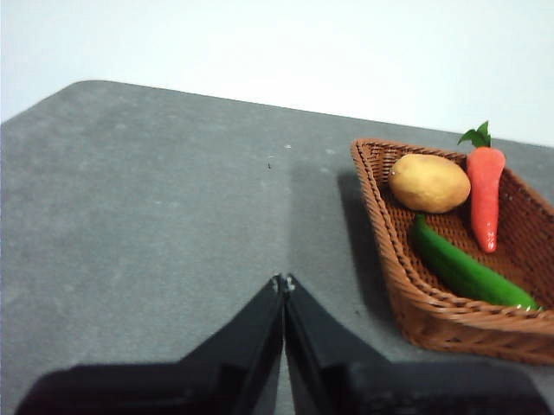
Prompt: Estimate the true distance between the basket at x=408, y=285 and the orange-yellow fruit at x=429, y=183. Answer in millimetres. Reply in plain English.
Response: A straight line from the basket at x=408, y=285 to the orange-yellow fruit at x=429, y=183 would be 185 mm long.

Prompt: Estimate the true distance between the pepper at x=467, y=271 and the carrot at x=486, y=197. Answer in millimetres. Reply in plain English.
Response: A straight line from the pepper at x=467, y=271 to the carrot at x=486, y=197 would be 134 mm long.

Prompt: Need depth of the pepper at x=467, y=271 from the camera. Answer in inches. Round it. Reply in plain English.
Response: The pepper at x=467, y=271 is at a depth of 12 in.

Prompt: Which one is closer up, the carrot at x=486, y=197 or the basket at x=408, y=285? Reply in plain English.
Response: In the comparison between the carrot at x=486, y=197 and the basket at x=408, y=285, the closer to the camera is the basket.

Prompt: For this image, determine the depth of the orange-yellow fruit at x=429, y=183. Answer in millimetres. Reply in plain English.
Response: Along the camera's viewing axis, the orange-yellow fruit at x=429, y=183 is 403 mm out.

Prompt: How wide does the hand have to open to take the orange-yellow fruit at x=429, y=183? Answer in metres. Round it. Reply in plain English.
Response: The span of the orange-yellow fruit at x=429, y=183 from edge to edge is 0.09 m.

